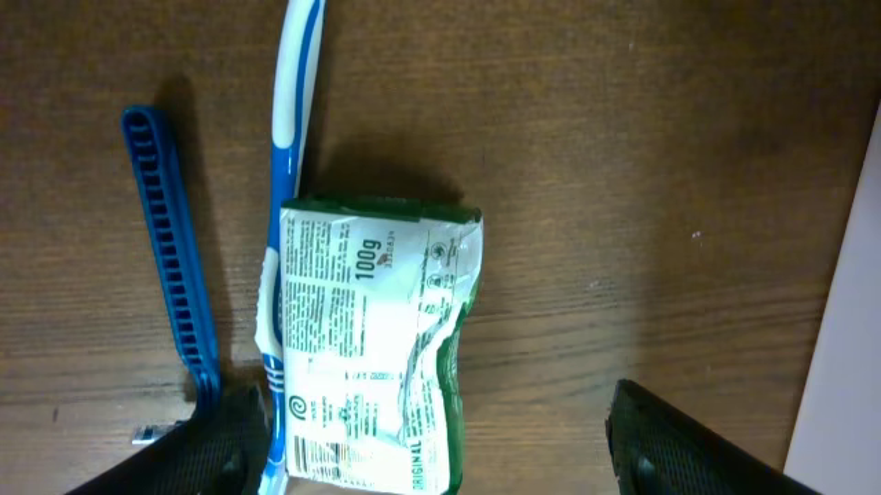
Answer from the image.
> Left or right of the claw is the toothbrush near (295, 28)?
left
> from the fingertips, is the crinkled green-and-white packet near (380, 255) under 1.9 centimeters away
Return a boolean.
False
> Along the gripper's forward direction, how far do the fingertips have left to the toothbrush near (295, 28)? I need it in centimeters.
6.7
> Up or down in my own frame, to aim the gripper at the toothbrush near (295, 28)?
up
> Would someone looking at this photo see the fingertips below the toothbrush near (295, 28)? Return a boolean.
True
